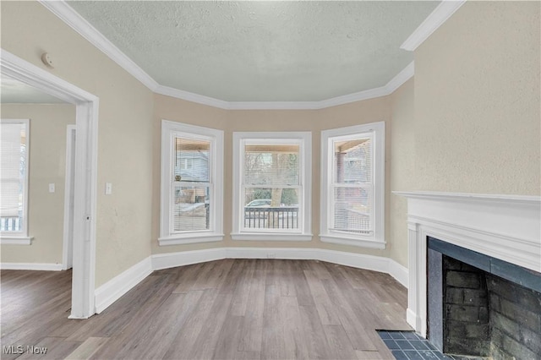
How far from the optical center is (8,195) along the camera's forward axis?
11.8ft

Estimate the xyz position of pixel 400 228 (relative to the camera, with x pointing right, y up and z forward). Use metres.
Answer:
(1.64, -0.62, 3.17)

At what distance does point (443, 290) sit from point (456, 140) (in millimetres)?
1106

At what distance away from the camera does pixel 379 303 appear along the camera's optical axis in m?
2.57

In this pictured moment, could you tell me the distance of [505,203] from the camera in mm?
1330

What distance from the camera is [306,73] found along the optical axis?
3027 millimetres

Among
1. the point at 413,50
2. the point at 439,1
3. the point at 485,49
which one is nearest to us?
the point at 485,49

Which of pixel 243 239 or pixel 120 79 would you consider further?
pixel 243 239

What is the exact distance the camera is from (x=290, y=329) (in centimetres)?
210

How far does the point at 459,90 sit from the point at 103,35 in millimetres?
3018

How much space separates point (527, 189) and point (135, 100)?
362 cm

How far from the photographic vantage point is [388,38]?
7.52ft

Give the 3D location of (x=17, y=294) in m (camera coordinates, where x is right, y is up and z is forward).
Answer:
(-2.76, -1.25, 2.73)

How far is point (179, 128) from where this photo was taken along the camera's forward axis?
3.70 meters

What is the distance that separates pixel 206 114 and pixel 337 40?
229cm

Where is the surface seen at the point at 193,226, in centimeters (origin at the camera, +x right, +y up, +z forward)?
(-119, -71, 387)

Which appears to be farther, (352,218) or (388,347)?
(352,218)

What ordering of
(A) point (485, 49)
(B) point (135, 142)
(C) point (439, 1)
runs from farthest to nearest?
(B) point (135, 142), (C) point (439, 1), (A) point (485, 49)

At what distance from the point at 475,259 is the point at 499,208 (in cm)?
41

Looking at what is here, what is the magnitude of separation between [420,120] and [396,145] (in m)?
1.10

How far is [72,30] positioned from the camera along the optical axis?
2100mm

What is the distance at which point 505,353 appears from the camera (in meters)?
1.65

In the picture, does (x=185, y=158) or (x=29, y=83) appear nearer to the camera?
(x=29, y=83)
